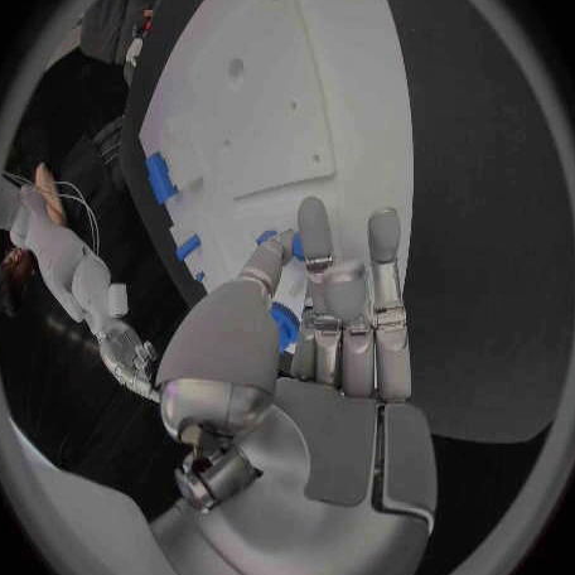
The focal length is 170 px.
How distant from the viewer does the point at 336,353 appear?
8.7 cm

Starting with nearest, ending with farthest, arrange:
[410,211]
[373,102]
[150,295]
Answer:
[373,102] → [410,211] → [150,295]

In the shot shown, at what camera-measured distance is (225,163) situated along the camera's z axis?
0.455 feet

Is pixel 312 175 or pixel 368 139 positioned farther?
pixel 312 175

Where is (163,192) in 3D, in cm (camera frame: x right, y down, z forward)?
(-18.1, -11.0, 19.5)

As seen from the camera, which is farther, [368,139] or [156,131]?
[156,131]

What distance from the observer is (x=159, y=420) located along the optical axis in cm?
64.0

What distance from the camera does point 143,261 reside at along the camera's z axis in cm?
77.5

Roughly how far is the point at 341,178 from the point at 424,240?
70 millimetres

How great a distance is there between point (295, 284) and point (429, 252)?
129 mm

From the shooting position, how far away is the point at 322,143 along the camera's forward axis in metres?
0.092

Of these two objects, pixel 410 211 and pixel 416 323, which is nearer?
pixel 410 211

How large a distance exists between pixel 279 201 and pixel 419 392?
0.271 m

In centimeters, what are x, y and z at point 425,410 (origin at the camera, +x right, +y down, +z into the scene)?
(22.2, 16.0, 19.3)

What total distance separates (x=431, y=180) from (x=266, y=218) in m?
0.132

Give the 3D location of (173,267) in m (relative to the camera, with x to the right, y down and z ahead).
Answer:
(-0.355, -0.047, 0.460)

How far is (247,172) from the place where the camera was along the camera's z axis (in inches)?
5.19

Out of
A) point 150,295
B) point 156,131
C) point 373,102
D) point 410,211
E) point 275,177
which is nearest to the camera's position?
point 373,102

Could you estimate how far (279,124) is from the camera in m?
0.097

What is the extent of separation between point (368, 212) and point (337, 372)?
88 millimetres

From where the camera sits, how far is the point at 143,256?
0.765 m

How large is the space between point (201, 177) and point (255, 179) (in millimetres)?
89

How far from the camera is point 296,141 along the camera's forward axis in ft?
0.323
